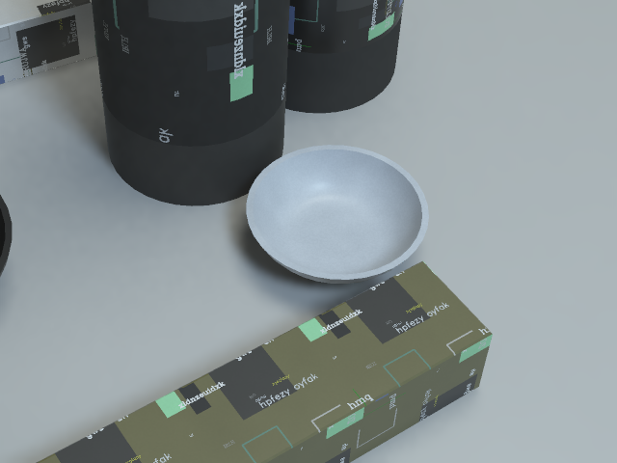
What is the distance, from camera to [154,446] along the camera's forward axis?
451mm

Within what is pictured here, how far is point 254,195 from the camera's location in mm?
560

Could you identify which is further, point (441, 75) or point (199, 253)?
point (441, 75)

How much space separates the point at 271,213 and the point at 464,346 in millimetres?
127

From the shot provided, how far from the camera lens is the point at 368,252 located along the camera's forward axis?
0.56 meters

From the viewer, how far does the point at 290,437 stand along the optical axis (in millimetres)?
456

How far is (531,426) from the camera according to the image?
20.06 inches

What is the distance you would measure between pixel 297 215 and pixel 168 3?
130mm

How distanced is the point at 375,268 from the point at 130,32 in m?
0.15

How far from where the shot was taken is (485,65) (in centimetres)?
66.3

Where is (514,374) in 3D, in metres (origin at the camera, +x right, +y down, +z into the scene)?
(0.089, 0.062, 0.527)

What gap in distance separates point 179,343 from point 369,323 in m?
0.09

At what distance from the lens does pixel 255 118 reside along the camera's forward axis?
558 mm

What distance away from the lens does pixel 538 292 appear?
0.56 metres

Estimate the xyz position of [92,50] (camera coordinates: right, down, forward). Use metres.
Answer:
(-0.115, -0.096, 0.649)

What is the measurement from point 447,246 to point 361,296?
0.285ft

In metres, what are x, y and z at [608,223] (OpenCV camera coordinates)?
(0.145, -0.004, 0.589)

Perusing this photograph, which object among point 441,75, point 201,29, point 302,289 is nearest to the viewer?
point 201,29

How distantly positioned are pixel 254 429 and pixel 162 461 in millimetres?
36

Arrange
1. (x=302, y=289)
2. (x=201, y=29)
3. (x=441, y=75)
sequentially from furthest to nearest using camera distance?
(x=441, y=75) → (x=302, y=289) → (x=201, y=29)

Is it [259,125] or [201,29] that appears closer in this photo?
[201,29]

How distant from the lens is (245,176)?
1.906ft
